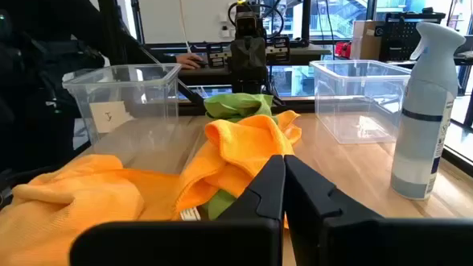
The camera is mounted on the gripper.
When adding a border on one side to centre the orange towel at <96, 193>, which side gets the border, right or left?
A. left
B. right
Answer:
A. left
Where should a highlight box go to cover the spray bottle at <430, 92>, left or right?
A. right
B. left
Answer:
A. right
